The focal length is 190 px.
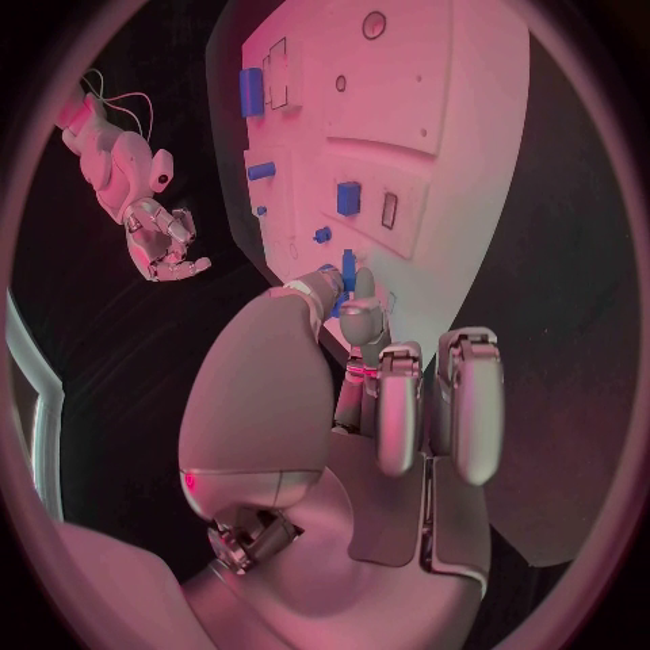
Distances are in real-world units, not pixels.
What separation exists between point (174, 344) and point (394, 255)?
3.529ft

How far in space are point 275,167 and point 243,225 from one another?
1.248 feet

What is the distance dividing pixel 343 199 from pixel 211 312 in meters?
1.041

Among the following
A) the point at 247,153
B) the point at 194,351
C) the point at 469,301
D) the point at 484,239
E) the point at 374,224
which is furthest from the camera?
the point at 194,351

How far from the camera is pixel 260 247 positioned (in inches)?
18.74

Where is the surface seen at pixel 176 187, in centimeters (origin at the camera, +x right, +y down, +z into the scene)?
(-85.1, -62.2, 71.8)

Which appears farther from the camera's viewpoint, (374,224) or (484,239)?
(374,224)

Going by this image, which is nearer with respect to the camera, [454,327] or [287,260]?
[454,327]

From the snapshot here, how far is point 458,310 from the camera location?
132 millimetres

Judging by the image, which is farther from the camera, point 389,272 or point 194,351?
point 194,351

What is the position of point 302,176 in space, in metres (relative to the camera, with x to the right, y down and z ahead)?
(-0.034, -0.156, 0.213)

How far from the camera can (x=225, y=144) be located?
1.293 ft

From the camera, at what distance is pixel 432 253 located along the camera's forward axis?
5.13 inches

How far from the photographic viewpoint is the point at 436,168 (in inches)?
3.86

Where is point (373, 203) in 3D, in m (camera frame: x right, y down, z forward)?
(0.039, -0.085, 0.147)

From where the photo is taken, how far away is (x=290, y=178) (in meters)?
0.227

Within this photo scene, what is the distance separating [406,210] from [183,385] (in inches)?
35.71

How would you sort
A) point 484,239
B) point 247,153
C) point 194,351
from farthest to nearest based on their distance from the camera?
1. point 194,351
2. point 247,153
3. point 484,239

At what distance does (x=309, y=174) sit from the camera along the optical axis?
200 mm

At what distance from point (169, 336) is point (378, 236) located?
3.715ft

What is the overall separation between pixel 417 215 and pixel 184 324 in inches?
45.42

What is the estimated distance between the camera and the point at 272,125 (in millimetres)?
207

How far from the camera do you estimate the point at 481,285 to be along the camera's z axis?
109 millimetres
